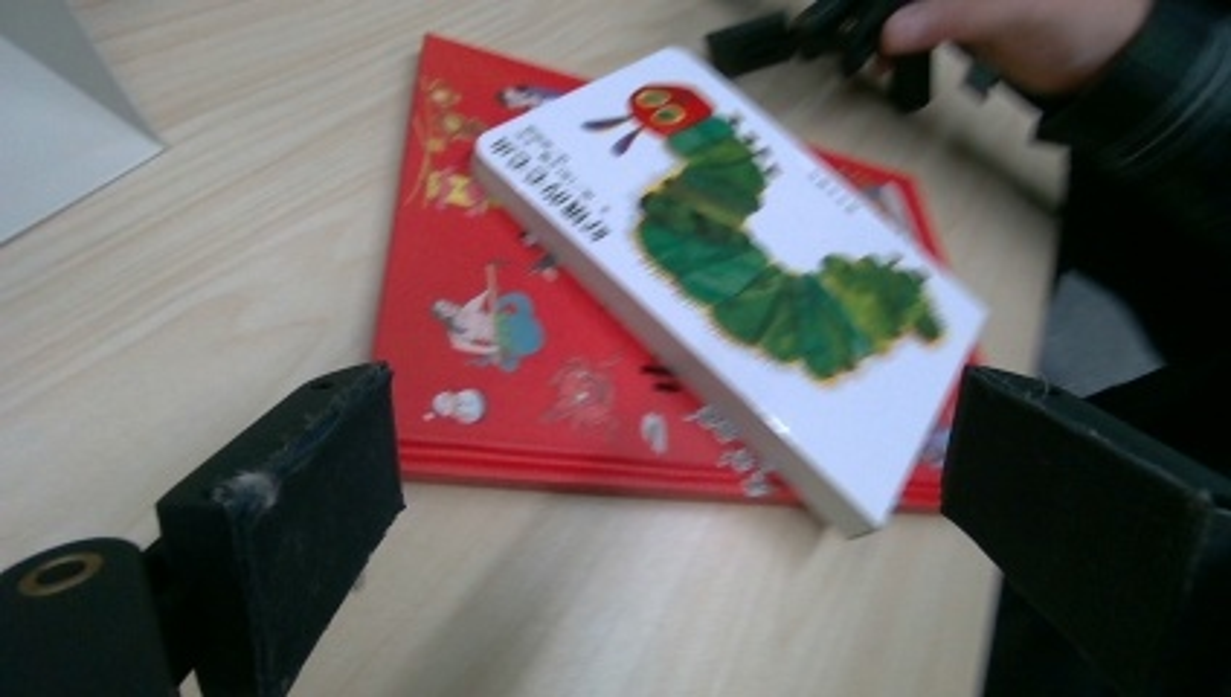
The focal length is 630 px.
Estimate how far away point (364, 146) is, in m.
0.220
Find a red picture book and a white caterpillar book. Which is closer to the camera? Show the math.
Red picture book: pixel (541, 405), depth ≈ 18.6 cm
White caterpillar book: pixel (805, 318), depth ≈ 22.2 cm
Comparison: 18.6 < 22.2
Closer to the camera: red picture book
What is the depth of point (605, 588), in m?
0.177
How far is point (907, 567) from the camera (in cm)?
21.7
